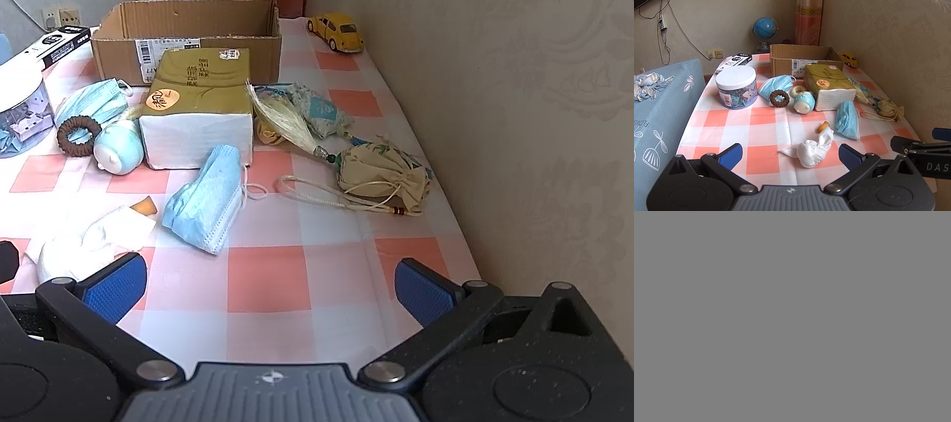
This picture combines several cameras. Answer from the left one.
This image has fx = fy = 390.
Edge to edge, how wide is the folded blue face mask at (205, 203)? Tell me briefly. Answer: The folded blue face mask at (205, 203) has a width of 0.045 m.
